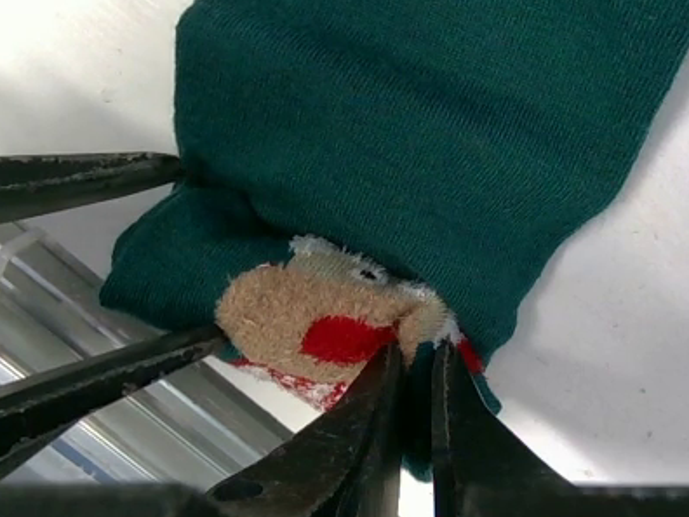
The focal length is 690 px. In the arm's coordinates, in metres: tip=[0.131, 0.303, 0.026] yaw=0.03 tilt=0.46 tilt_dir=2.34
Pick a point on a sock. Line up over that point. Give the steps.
Sock: pixel (435, 47)
Where the gripper would land: (445, 317)
Error right in the picture: about 0.001 m
Error up in the picture: about 0.064 m
Picture right, in the arm's axes = (cos(yaw), sin(yaw)) = (cos(0.03), sin(0.03)) = (1.000, 0.030)
Picture up, in the arm's axes = (-sin(yaw), cos(yaw)) = (-0.030, 1.000)
Move = error right * picture right + error up * picture up = 0.001 * (1.000, 0.030) + 0.064 * (-0.030, 1.000) = (-0.001, 0.064) m
New position = tip + move = (0.131, 0.303) + (-0.001, 0.064) = (0.130, 0.367) m
Distance to move = sqrt((-0.001)^2 + 0.064^2) = 0.064 m
Lined up before the move (within 0.02 m)? 0.064 >= 0.02, so no
